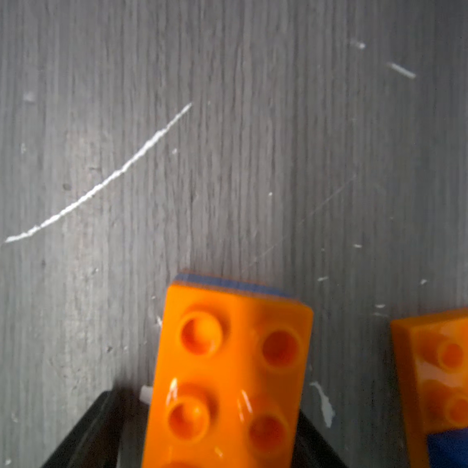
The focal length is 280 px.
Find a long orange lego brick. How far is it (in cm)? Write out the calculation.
Position in the image: (233, 343)
Edge pixels: (153, 380), (299, 402)
Apparent span = √((299 - 153)² + (402 - 380)²) = 148 px
Real span ≈ 3.3 cm
Depth = focal length · real span / apparent span = 280 · 3.3 / 148 = 6.2 cm
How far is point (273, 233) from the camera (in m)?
0.095
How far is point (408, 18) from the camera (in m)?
0.093
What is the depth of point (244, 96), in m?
0.094
